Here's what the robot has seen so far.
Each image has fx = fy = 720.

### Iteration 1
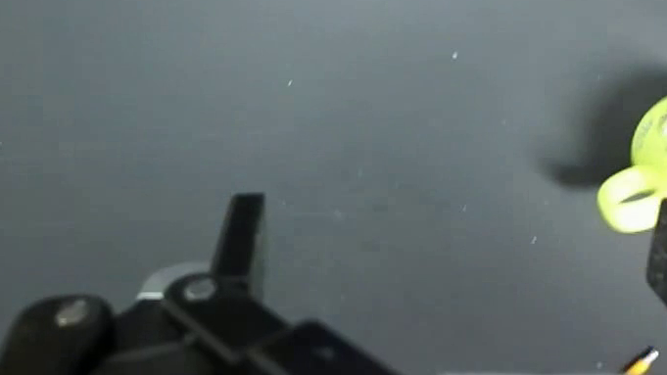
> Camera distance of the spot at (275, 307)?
The camera is 581 mm from the spot at (275, 307).
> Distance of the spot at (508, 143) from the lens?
The camera is 522 mm from the spot at (508, 143).
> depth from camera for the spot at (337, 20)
Roughly 511 mm.
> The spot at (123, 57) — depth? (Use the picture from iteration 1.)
I'd say 537 mm.
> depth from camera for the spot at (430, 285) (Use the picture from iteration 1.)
559 mm from the camera.

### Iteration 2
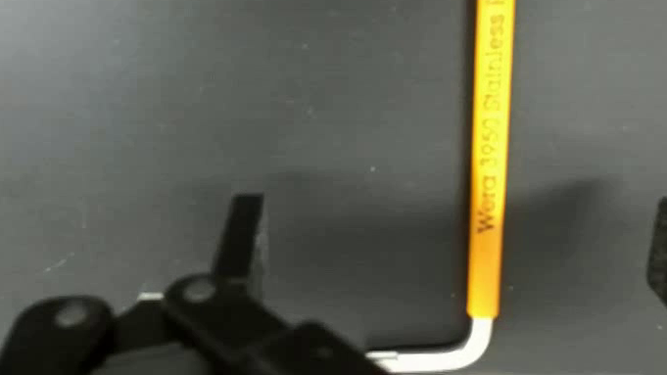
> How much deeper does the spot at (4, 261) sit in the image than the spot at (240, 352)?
My estimate is 82 mm.
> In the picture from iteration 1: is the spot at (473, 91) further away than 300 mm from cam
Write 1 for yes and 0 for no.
1
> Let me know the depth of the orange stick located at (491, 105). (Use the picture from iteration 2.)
It's 167 mm away.
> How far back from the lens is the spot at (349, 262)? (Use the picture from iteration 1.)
About 562 mm from the camera.
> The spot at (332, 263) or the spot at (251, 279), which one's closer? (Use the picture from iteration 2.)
It looks like the spot at (251, 279) is nearer.
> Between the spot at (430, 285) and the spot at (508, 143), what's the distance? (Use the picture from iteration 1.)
approx 125 mm
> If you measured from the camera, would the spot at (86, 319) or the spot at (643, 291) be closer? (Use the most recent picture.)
I'd say the spot at (86, 319).
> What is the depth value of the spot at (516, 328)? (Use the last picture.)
Roughly 199 mm.
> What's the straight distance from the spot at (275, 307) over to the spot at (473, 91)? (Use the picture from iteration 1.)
About 231 mm apart.
